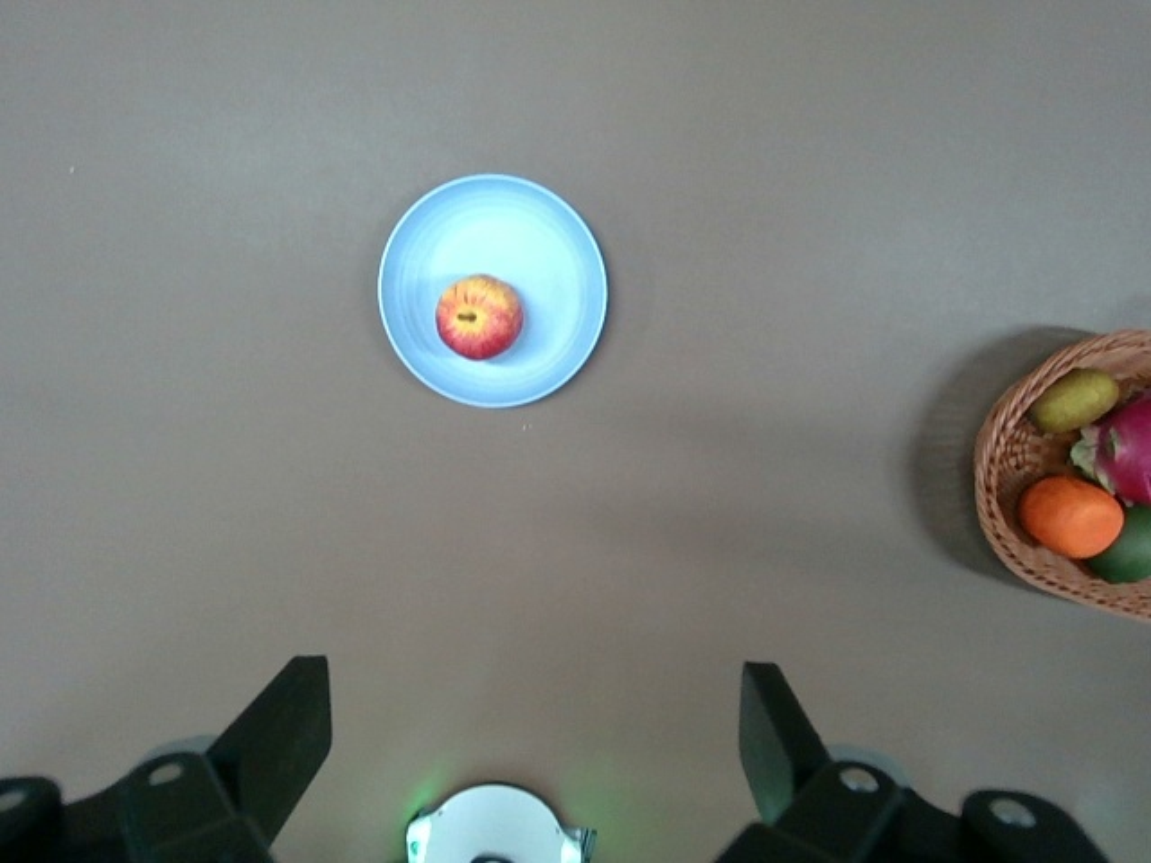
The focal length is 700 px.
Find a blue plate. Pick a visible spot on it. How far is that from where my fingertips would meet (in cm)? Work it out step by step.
Where the fingertips would meet: at (537, 702), depth ≈ 16.4 cm
Blue plate: at (497, 225), depth ≈ 61.0 cm
Forward = object depth - fingertip depth = 61.0 - 16.4 = 44.6 cm
Right of the fingertips ≈ -6.3 cm
Down from the fingertips ≈ -24.9 cm
Straight-line distance = √(forward² + right² + down²) = √(44.6² + (-6.3)² + (-24.9)²) = 51.5 cm
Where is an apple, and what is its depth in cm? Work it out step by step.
Pixel: (477, 313)
Edge pixels: (436, 317), (522, 317)
Apparent span = 522 - 436 = 86 px
Physical span ≈ 7.1 cm
Distance = focal length · physical span / apparent span = 700 · 7.1 / 86 = 57.8 cm
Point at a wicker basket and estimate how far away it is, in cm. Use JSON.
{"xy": [1013, 453], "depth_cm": 64.6}
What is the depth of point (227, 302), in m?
0.629
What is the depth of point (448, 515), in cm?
67.5
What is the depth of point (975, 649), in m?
0.714
